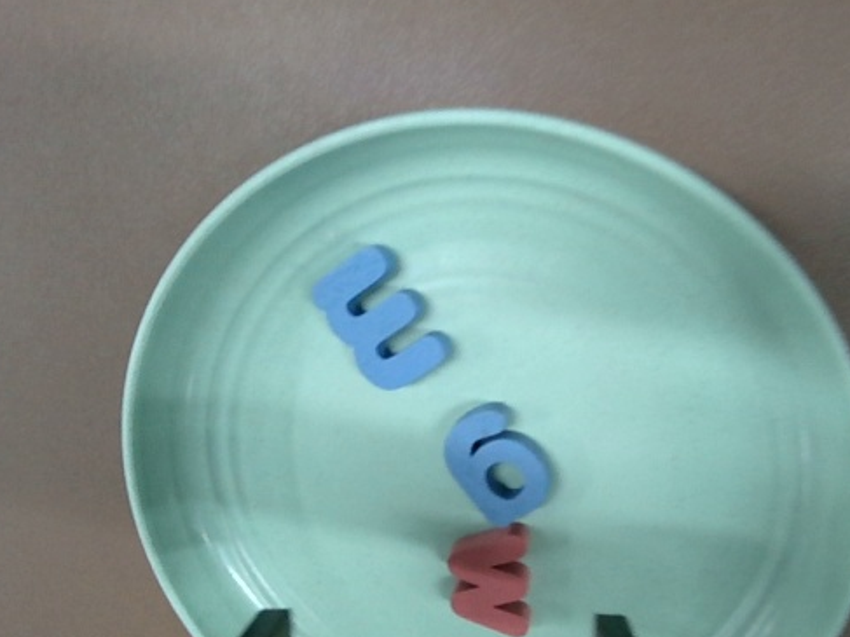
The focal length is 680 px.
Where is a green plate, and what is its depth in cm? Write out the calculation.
Pixel: (707, 294)
Edge pixels: (159, 581), (833, 321)
Apparent span = sqrt((833 - 159)^2 + (581 - 321)^2) = 722 px
Actual span: about 19.8 cm
Distance from the camera = focal length * actual span / apparent span = 680 * 19.8 / 722 = 18.6 cm
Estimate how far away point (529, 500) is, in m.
0.195
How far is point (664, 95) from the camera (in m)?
0.167
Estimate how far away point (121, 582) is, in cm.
24.3
